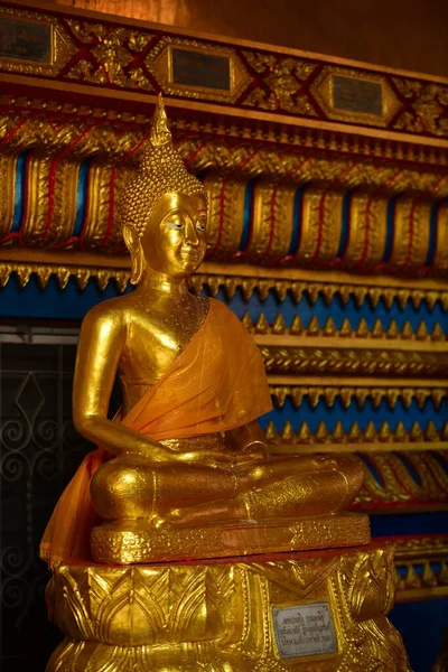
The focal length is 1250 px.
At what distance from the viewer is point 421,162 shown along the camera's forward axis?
4805mm

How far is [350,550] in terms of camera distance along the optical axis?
3.67m

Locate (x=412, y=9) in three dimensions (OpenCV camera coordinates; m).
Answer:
(0.78, -1.36, 5.20)

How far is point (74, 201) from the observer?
427 cm

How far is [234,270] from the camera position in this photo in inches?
187

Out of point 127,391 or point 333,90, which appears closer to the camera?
point 127,391

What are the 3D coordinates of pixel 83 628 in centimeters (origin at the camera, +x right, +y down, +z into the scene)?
(-38, 79, 336)

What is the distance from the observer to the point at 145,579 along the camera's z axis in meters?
3.34

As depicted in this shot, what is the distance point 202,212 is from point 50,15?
2.75ft

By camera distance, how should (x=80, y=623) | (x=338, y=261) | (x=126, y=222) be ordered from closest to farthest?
(x=80, y=623) → (x=126, y=222) → (x=338, y=261)

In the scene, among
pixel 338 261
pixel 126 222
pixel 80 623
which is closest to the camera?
pixel 80 623

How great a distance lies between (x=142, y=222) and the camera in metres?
3.91

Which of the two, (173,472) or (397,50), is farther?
(397,50)

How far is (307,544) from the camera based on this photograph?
3643mm

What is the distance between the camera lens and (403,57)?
16.9 ft

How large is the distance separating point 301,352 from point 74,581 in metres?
1.68

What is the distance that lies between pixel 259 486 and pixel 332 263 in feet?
4.86

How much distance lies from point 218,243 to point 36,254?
2.24 ft

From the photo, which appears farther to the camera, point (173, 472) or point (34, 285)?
point (34, 285)

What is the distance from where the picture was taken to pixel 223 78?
14.3ft

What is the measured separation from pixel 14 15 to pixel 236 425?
4.91 ft

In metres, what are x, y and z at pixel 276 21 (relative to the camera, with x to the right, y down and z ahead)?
(0.20, -1.23, 4.88)

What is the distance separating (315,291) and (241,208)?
53cm
